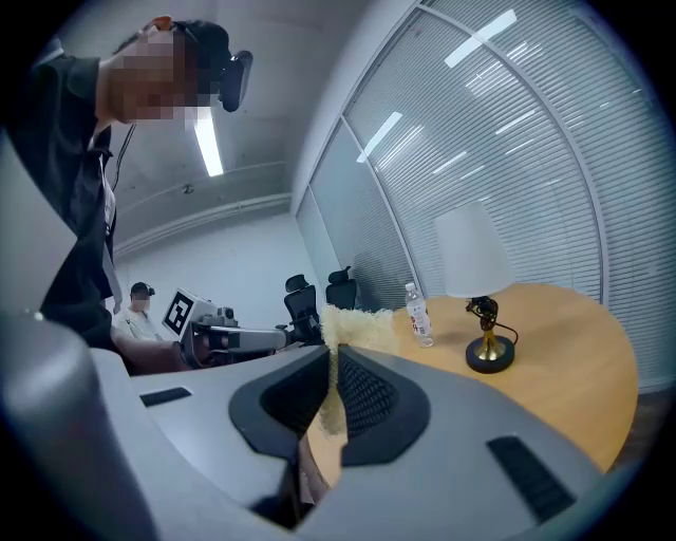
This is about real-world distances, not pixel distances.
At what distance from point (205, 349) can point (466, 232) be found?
460 mm

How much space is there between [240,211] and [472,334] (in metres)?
3.34

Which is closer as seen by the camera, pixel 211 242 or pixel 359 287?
pixel 359 287

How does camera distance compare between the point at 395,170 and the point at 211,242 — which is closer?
the point at 395,170

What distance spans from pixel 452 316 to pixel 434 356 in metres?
0.26

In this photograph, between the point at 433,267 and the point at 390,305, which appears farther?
the point at 390,305

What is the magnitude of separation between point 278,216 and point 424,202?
9.690 ft

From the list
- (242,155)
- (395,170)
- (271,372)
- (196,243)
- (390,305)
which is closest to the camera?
(271,372)

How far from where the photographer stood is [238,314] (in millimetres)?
2618

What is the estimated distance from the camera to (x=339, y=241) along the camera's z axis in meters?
1.96

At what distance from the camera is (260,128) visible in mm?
1823

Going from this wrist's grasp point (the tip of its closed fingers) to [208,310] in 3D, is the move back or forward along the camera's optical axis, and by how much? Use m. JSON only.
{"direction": "forward", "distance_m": 0.087}

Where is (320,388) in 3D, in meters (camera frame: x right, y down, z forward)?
(-0.012, 0.079, 0.090)

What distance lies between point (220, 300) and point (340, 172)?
9.630ft

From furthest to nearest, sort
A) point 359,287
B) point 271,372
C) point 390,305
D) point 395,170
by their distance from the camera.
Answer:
point 359,287 → point 390,305 → point 395,170 → point 271,372

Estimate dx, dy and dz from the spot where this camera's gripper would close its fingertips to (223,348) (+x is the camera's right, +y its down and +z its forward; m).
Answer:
(-0.149, 0.054, 0.067)

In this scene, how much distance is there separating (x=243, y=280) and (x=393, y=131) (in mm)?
3098

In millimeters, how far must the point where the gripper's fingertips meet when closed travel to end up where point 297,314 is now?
2030

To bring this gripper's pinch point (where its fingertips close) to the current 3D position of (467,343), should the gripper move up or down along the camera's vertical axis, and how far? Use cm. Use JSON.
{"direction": "down", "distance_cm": 18.1}

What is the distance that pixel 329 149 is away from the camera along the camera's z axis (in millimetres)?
1495

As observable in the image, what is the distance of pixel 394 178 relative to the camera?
1.01 m

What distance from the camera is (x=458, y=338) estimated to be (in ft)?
1.41

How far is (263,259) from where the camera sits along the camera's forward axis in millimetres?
2916

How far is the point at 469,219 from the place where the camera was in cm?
24.0

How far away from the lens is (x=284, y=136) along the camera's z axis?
7.115ft

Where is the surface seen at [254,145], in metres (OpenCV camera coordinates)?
(-1.406, -2.033, 2.063)

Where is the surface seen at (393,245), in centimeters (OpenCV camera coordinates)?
(44.0, -18.4, 125.0)
